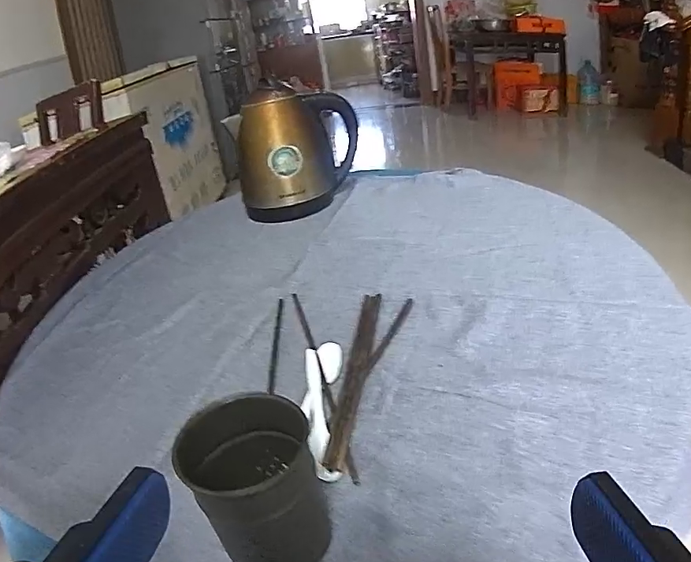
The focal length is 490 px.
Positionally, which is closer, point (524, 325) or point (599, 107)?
point (524, 325)

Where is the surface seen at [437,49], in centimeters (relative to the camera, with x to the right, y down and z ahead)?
(87.5, -229.8, 431.9)

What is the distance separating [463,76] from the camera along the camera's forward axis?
4325 mm

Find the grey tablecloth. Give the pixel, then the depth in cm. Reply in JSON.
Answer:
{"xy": [515, 405], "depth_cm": 38.3}

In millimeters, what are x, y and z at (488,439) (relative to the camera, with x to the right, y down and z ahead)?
(113, 125, 358)

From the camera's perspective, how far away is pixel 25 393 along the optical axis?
1.623 feet

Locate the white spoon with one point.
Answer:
[314, 403]

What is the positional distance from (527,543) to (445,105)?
14.865 feet

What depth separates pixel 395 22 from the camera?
4.342 meters

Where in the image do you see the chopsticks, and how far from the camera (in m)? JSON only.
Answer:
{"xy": [358, 374], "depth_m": 0.449}

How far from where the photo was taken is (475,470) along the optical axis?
0.333 metres

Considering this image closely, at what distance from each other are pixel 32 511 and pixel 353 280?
1.455 feet

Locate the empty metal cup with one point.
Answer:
[251, 488]

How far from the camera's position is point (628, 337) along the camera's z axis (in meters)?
0.429

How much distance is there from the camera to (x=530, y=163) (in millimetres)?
2791

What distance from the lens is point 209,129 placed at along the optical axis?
9.834 ft

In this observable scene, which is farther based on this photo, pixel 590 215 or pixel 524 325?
pixel 590 215

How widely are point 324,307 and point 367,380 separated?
0.135m

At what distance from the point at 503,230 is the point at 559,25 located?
167.60 inches

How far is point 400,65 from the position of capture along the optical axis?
15.017 feet

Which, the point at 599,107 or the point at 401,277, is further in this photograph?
the point at 599,107
